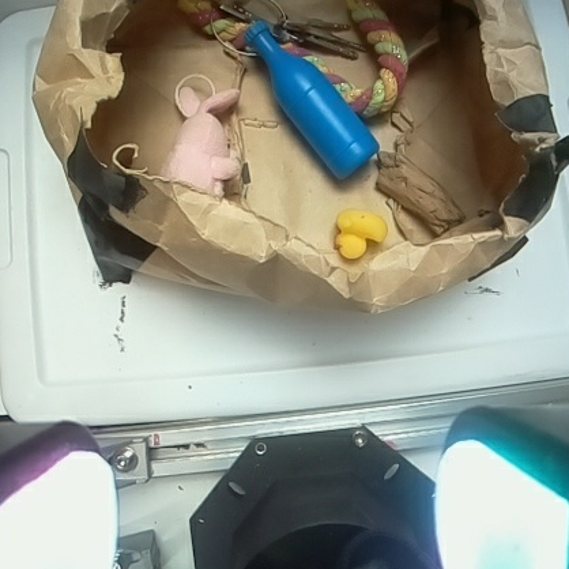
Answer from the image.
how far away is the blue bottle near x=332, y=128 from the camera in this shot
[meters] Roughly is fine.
About 0.27 m.
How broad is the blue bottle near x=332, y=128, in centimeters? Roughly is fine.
Approximately 3 cm.
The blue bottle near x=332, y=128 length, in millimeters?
113 mm, roughly.
